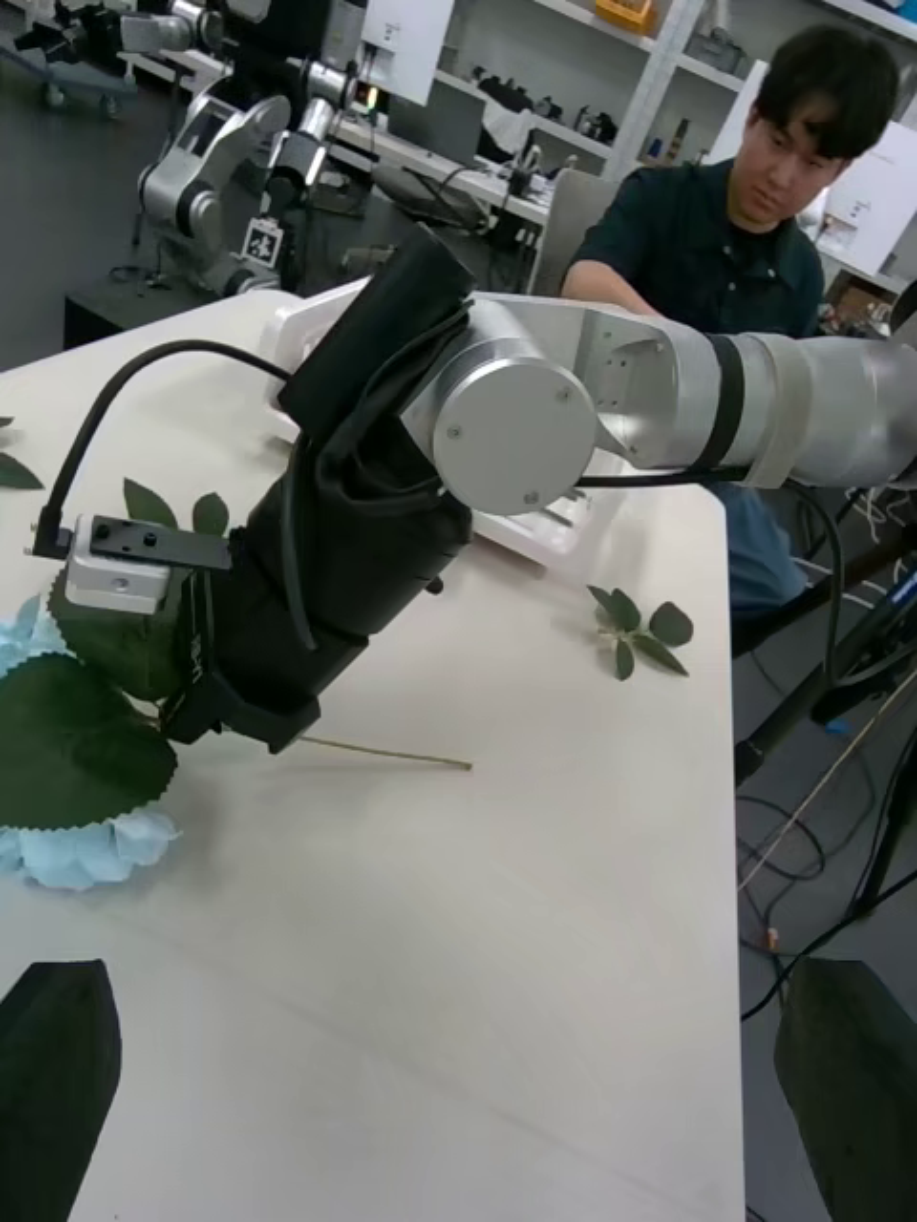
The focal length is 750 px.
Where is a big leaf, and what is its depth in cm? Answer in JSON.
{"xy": [65, 739], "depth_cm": 32.8}
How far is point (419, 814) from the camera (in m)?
0.464
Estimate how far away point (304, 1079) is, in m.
0.331
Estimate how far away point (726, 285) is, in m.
1.217
